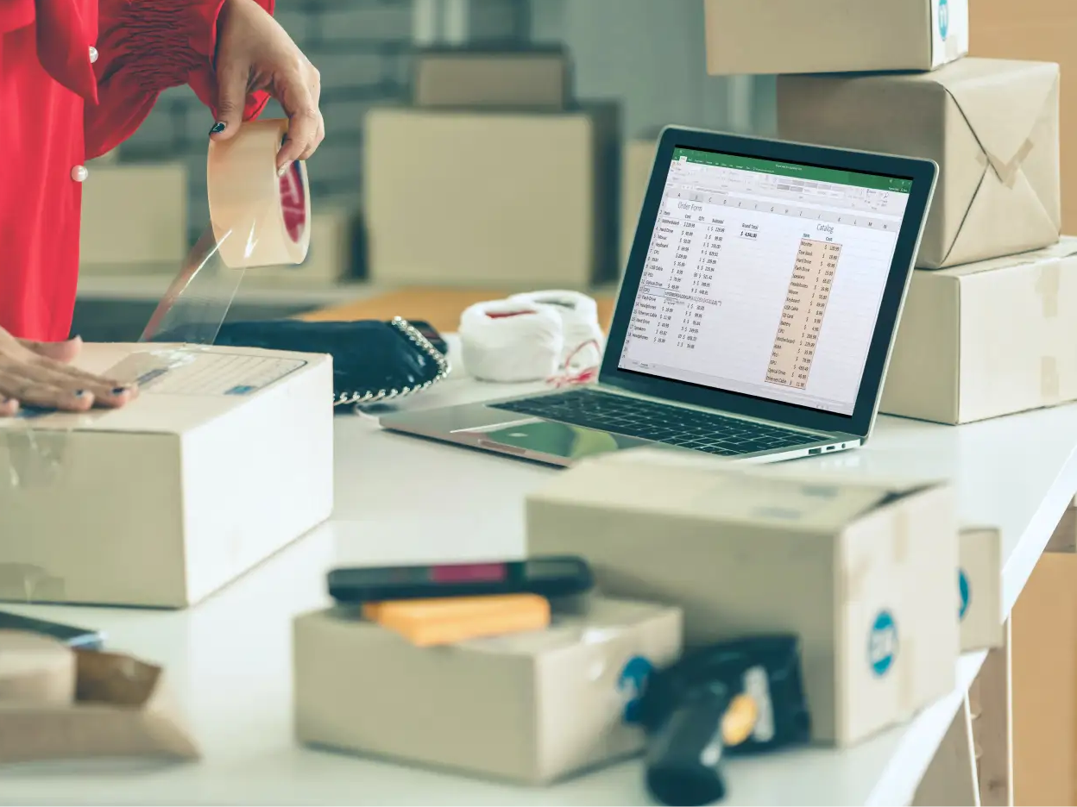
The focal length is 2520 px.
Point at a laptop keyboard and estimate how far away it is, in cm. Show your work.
Pixel: (658, 422)
Opposite edges: (491, 403), (815, 439)
Size in the image = sqrt((815 - 491)**2 + (439 - 403)**2) = 326 px
Actual size ~ 22.5 cm
Depth = focal length * actual size / size in the image = 2520 * 22.5 / 326 = 173.9 cm
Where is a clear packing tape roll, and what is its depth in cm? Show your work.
Pixel: (236, 233)
Opposite edges: (179, 341), (285, 121)
Size in the image = sqrt((285 - 179)**2 + (341 - 121)**2) = 244 px
Actual size ~ 16.3 cm
Depth = focal length * actual size / size in the image = 2520 * 16.3 / 244 = 168.3 cm
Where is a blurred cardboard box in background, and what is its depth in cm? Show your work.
Pixel: (953, 134)
Opposite edges: (781, 76), (1057, 192)
Size in the image = sqrt((1057 - 781)**2 + (192 - 76)**2) = 299 px
Actual size ~ 21.2 cm
Depth = focal length * actual size / size in the image = 2520 * 21.2 / 299 = 178.7 cm
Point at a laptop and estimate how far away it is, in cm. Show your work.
Pixel: (733, 309)
Opposite edges: (509, 454), (934, 177)
Size in the image = sqrt((934 - 509)**2 + (454 - 177)**2) = 507 px
Actual size ~ 35.4 cm
Depth = focal length * actual size / size in the image = 2520 * 35.4 / 507 = 176.0 cm
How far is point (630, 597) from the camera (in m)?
1.279
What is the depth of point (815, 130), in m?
1.821
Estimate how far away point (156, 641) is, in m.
1.375
